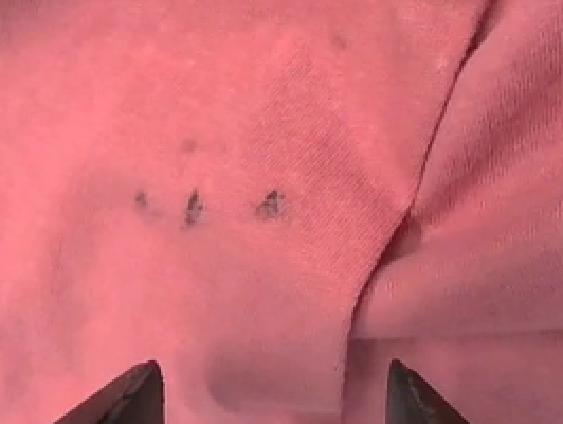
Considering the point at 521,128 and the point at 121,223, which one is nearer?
the point at 521,128

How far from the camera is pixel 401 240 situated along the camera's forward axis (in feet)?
0.493

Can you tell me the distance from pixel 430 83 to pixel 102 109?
67 millimetres

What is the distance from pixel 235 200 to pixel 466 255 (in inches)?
1.69

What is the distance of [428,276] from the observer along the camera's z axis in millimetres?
145

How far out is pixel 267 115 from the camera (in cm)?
15.6

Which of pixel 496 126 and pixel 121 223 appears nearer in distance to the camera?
pixel 496 126

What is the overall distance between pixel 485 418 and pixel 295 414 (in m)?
0.042

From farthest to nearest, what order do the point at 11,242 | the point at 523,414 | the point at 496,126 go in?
the point at 11,242 → the point at 523,414 → the point at 496,126

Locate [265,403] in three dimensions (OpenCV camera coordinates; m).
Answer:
(-0.003, 0.041, 0.174)

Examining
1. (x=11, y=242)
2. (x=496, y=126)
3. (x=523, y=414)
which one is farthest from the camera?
(x=11, y=242)

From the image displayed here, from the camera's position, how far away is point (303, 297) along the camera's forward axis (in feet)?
0.495

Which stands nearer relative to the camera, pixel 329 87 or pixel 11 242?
pixel 329 87

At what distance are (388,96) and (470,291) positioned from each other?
3.8 cm

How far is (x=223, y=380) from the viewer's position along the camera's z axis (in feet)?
0.570

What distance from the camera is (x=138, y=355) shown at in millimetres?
181

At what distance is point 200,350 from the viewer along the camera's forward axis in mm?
171

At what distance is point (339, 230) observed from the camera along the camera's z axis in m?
0.149

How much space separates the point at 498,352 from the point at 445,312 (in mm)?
22

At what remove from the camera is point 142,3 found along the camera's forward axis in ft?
0.547

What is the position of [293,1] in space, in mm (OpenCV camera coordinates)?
(2, -38, 156)

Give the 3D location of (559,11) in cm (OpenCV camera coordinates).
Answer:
(4.3, -3.1, 13.1)

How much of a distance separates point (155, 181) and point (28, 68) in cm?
4.0
